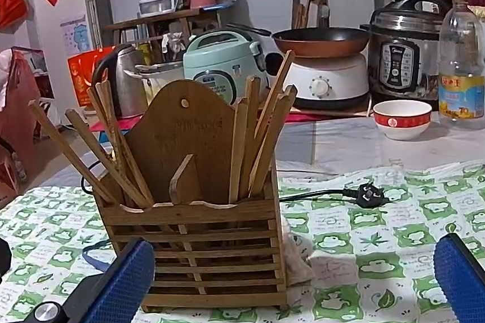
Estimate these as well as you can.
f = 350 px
**Question:** If someone meant to list the oil bottle @ (462, 68) and the plug from right to left but mistakenly went left to right, which would they name first, the oil bottle @ (462, 68) or the plug?
**Answer:** the plug

**Question:** Is the sign of range_to(the oil bottle @ (462, 68)) minus range_to(the plug) negative or positive?
**Answer:** positive

**Question:** In a top-to-bottom list of what's in the photo, would the oil bottle @ (462, 68) be placed after the plug?
**Answer:** no

**Question:** If a robot asked for the item further left, in the camera's view, chose wrongly, which did it take, the oil bottle @ (462, 68) or the plug?
**Answer:** the oil bottle

**Question:** Of the statements the oil bottle @ (462, 68) is nearer or the plug is nearer, regarding closeness to the lens, which one is an error?
**Answer:** the oil bottle is nearer

